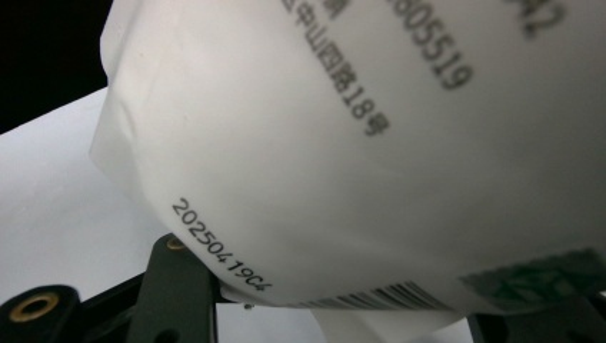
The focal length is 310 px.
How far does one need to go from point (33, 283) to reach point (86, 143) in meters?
0.13

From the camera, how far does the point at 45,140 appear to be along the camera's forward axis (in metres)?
0.28

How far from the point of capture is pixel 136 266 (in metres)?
0.17

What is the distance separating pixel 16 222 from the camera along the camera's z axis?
20.9 cm

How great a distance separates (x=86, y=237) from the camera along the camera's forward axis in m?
0.19

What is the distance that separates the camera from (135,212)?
0.637 ft

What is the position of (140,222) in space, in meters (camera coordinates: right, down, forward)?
(-0.098, 0.031, 0.187)

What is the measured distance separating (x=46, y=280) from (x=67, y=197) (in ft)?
0.22

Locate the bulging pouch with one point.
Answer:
(358, 143)

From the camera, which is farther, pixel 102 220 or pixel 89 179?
pixel 89 179

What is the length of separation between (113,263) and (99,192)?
2.75 inches

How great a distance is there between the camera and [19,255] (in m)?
0.19

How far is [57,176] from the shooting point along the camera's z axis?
0.24m

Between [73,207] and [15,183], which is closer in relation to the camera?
[73,207]

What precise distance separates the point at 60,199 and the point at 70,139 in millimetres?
84

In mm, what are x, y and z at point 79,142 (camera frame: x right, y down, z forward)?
(-194, -25, 268)

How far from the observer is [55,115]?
12.45 inches

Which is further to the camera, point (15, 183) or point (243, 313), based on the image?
point (15, 183)
